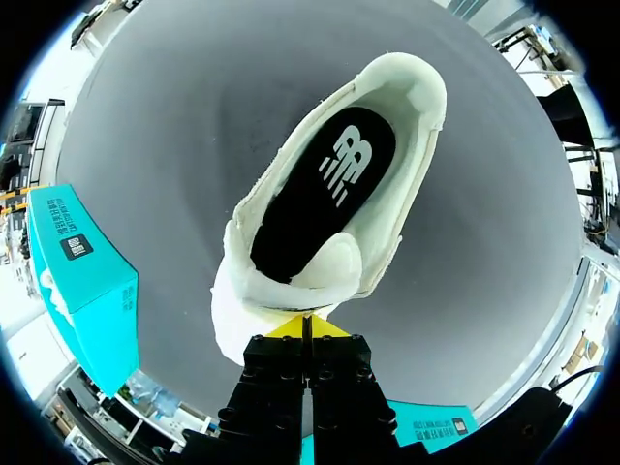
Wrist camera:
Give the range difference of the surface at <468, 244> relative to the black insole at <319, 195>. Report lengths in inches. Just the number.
1.5

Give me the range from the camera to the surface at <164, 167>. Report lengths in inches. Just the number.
7.5

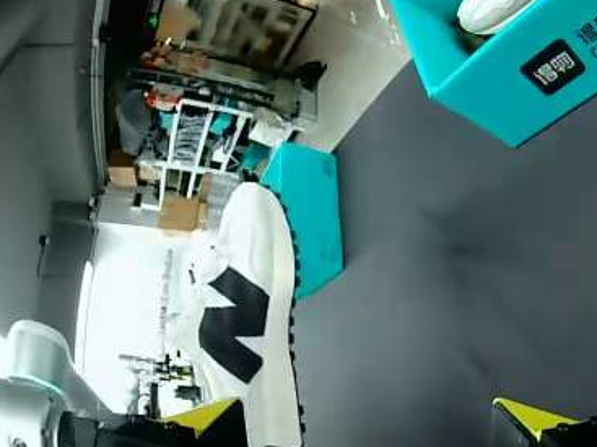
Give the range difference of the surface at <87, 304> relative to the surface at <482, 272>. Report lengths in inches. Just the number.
149.5

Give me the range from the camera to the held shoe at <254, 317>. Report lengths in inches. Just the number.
11.7

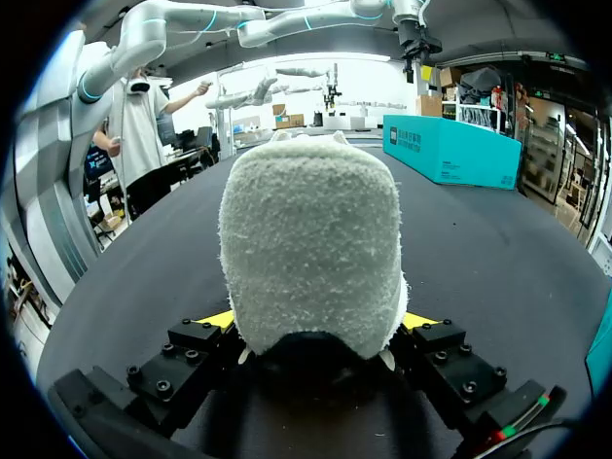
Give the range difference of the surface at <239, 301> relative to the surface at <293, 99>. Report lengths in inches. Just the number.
-136.5

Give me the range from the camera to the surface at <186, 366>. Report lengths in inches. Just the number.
2.0

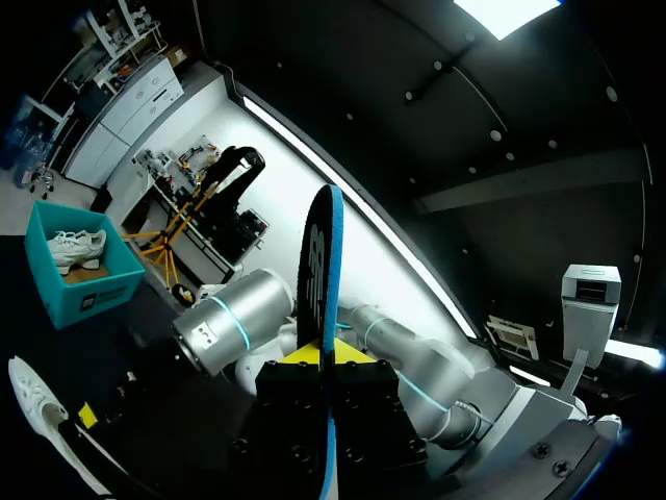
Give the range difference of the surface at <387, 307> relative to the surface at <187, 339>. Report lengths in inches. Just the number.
129.7

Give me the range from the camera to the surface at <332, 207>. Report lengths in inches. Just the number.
4.3

